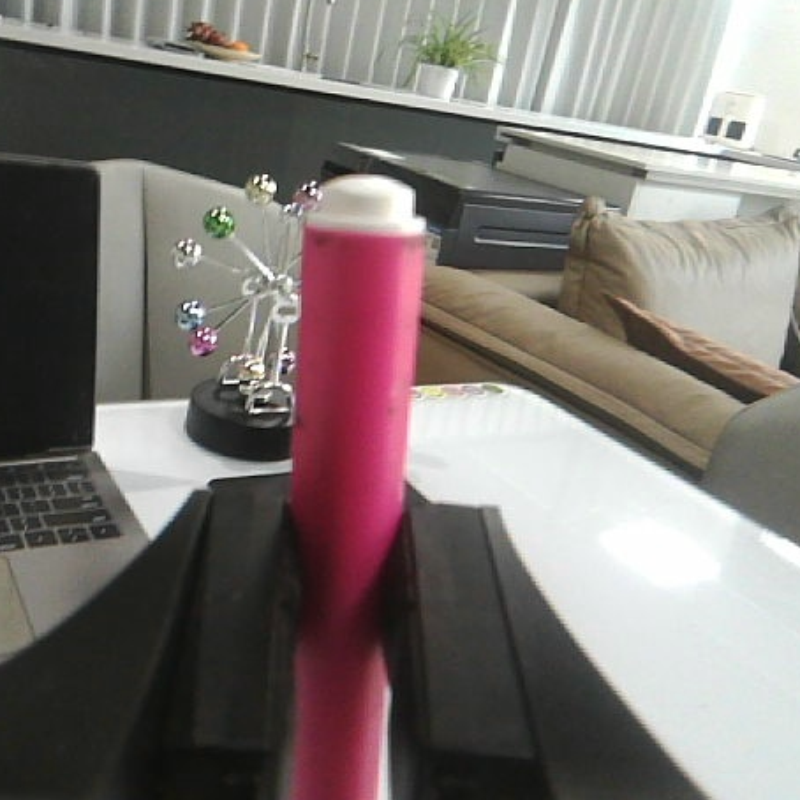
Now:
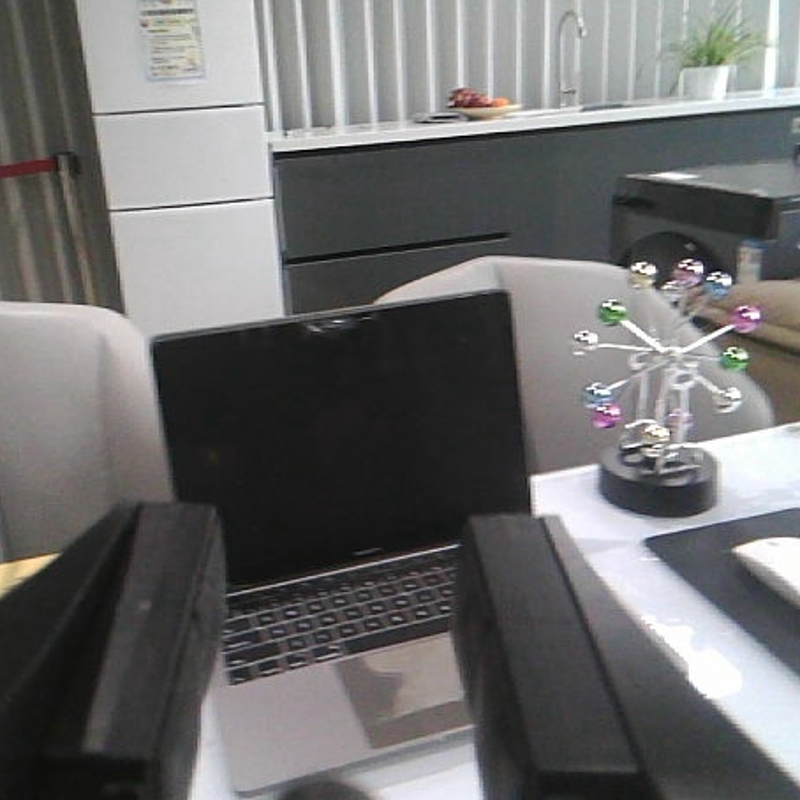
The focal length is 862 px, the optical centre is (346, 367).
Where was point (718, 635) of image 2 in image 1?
hidden
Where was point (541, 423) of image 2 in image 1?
[164, 355]
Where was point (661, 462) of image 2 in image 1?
[252, 400]
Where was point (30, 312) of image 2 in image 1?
out of view
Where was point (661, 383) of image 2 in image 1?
[268, 314]
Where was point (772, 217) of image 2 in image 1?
[457, 207]
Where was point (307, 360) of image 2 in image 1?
out of view
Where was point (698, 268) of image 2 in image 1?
[320, 194]
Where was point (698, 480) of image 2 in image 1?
[287, 423]
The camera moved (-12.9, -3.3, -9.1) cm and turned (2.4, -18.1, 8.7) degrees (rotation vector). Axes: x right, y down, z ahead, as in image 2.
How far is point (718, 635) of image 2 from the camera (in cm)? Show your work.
Same point in image 1: hidden, so can't triangulate
Estimated depth: about 60.1 cm
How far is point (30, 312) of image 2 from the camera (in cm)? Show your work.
Same point in image 1: out of view, so can't triangulate
Estimated depth: about 100.2 cm
